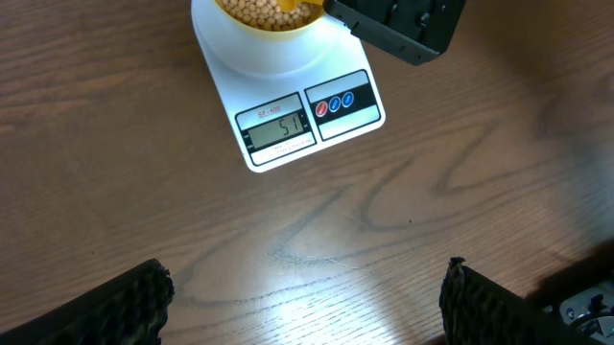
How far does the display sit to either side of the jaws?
Left 2.8 centimeters
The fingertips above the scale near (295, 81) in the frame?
No
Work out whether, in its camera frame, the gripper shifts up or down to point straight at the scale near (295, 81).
Up
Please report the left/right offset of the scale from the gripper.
Left 1.4 centimeters
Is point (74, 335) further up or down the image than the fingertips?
Down
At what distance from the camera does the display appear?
About 31.1 centimeters
